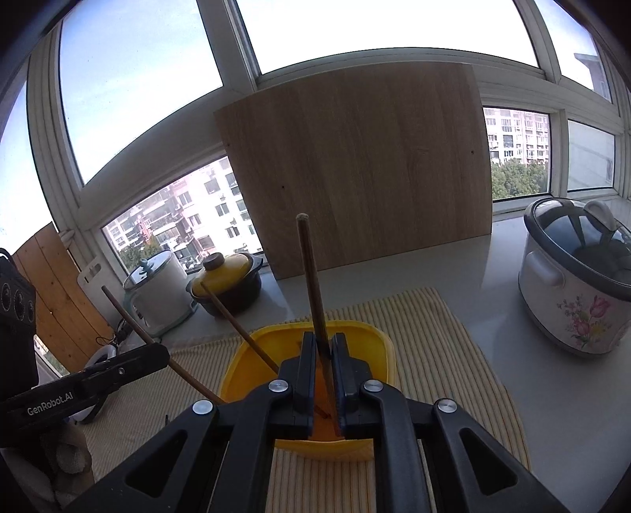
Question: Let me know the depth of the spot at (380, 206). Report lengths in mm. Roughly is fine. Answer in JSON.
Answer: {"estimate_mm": 474}

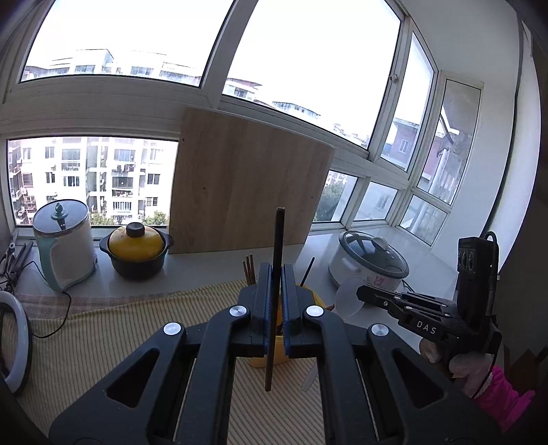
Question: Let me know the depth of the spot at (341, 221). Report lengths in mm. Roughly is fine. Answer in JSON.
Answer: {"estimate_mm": 1205}

